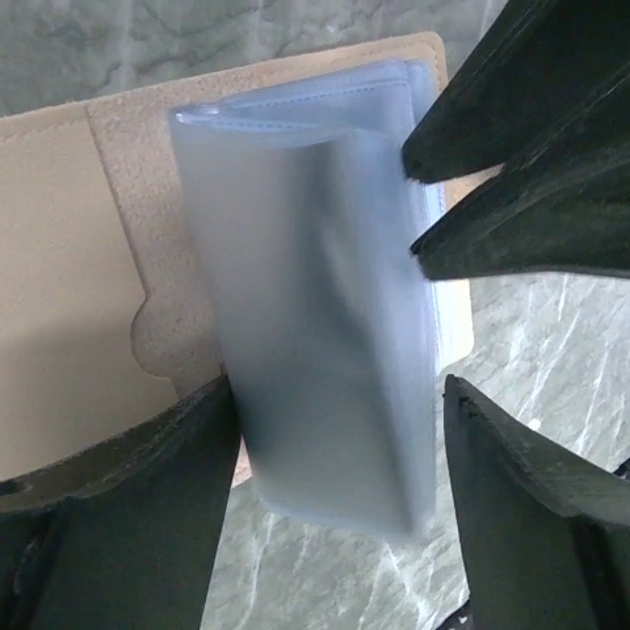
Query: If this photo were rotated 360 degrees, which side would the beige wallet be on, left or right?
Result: left
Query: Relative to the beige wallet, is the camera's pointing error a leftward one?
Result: no
